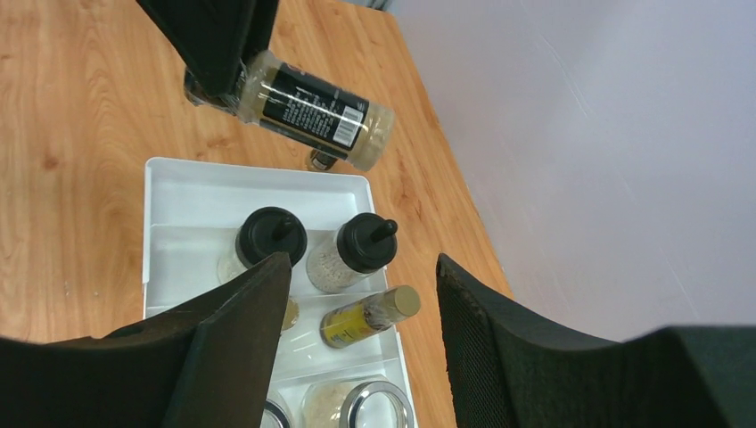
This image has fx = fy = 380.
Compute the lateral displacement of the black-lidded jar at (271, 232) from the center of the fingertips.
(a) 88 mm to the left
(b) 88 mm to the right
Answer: a
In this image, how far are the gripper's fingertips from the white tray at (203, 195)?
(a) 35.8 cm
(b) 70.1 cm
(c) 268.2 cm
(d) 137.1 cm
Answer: a
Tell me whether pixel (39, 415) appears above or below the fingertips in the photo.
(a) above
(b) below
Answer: b
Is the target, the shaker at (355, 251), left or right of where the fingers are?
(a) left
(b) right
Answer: a
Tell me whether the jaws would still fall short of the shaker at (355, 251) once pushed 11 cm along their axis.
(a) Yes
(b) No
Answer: a
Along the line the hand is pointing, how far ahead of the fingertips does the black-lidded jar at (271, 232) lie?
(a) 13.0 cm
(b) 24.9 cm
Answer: a
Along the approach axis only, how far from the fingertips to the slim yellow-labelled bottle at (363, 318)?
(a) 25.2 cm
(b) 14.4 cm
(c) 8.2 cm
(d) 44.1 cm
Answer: c
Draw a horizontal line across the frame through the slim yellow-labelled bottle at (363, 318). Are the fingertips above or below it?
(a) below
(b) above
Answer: b
